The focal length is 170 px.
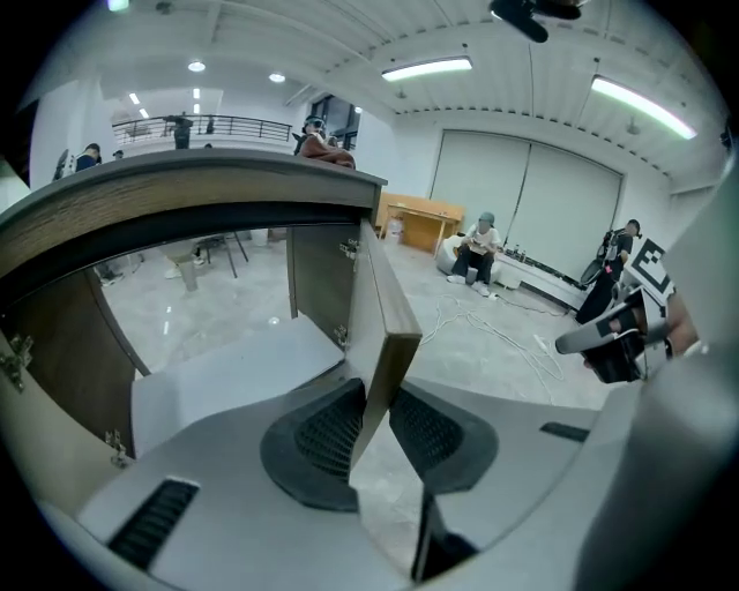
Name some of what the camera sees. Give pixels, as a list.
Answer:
- door (389,318)

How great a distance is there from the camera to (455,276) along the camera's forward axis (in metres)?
2.098

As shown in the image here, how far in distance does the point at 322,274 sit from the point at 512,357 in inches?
53.17

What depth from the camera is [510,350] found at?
108.5cm

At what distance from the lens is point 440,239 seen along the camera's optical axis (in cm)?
284.7

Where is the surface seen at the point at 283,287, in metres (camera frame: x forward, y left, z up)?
(1.318, 0.730, 0.036)

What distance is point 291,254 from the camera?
0.704 m

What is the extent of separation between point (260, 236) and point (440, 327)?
2.493 m

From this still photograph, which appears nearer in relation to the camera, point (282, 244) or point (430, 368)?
point (430, 368)

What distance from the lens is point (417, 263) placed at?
98.33 inches

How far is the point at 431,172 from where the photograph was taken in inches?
123.27

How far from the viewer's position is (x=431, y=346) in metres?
1.022

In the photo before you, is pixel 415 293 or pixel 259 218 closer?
pixel 259 218

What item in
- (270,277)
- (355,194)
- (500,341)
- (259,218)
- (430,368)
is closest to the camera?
(259,218)

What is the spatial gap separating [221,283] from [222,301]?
31.2 centimetres

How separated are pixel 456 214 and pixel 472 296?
189.9cm

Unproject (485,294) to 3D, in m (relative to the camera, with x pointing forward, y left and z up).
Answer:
(1.897, -1.343, -0.030)

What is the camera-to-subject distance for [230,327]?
0.846m
